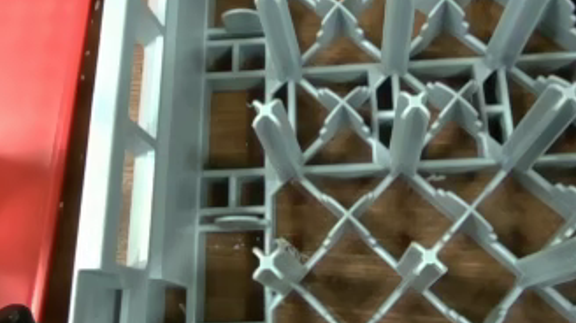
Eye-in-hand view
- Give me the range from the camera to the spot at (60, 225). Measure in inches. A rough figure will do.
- 12 inches.
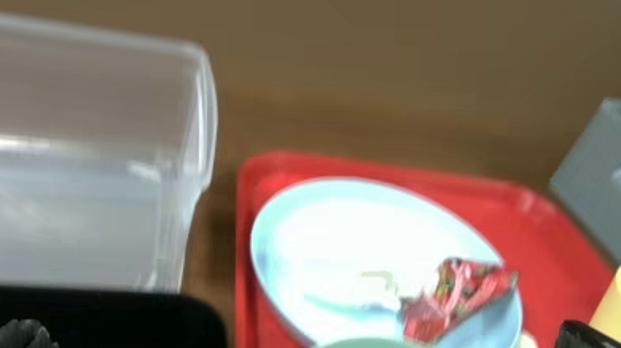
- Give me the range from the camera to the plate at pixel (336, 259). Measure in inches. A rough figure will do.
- 14 inches.
